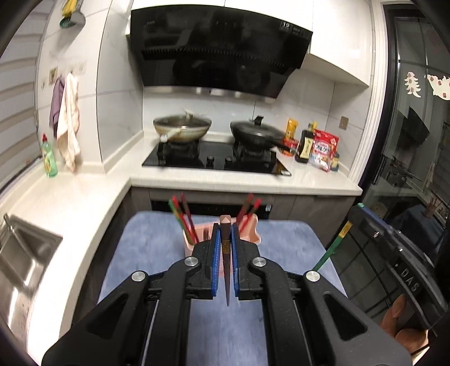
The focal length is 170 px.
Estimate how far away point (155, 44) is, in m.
0.586
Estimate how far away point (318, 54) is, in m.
0.614
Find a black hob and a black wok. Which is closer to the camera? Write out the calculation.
Black hob: at (197, 154), depth ≈ 93.9 cm
Black wok: at (253, 135), depth ≈ 83.3 cm
Depths: 83.3 < 93.9
Answer: black wok
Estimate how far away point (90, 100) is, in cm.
47.5
